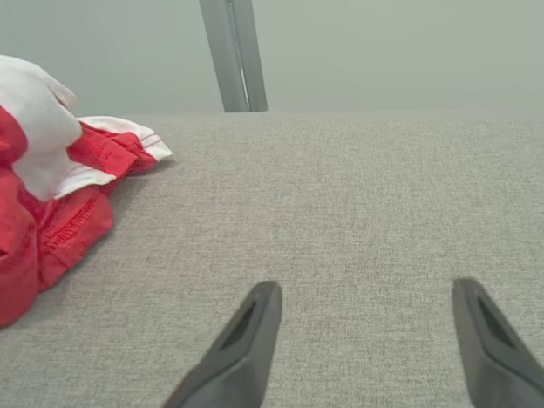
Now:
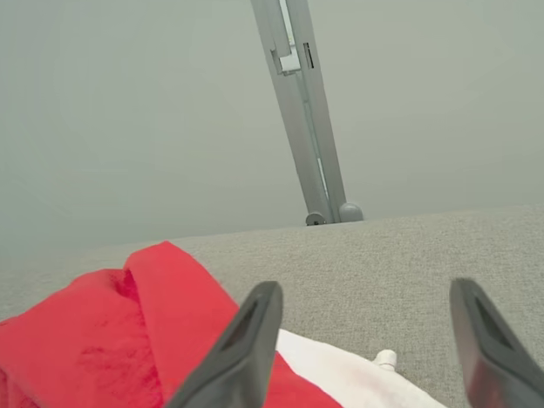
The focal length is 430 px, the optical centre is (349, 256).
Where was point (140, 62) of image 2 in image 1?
out of view
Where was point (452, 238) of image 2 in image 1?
[371, 123]
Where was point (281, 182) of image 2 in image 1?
[197, 79]
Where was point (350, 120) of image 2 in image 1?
[276, 16]
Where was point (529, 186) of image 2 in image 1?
[449, 107]
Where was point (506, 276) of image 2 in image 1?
[418, 154]
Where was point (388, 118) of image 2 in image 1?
[315, 17]
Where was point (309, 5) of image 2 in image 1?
out of view
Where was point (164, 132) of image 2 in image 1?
[61, 5]
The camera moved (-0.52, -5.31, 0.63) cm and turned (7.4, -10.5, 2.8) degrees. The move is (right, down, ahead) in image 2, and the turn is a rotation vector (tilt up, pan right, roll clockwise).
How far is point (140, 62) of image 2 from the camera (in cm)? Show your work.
Same point in image 1: out of view, so can't triangulate
Depth by eye ~ 64.0 cm
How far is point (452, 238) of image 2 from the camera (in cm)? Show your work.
Same point in image 1: (371, 123)
Lens distortion: small
Without the rotation = (371, 123) rotated by (-7.4, 10.5, -2.8) degrees = (445, 177)
Shift in y = 177 - 238 = -61 px
Pixels from centre = 177 - 256 = -79 px
Depth = (focal length * move down - pixels from centre * move ahead) / shift = (430 * (-5.31) - (-79) * 0.63) / (-61) = (-2283.3 - (-49.77)) / (-61) = -2233.53 / (-61) = 36.6 cm
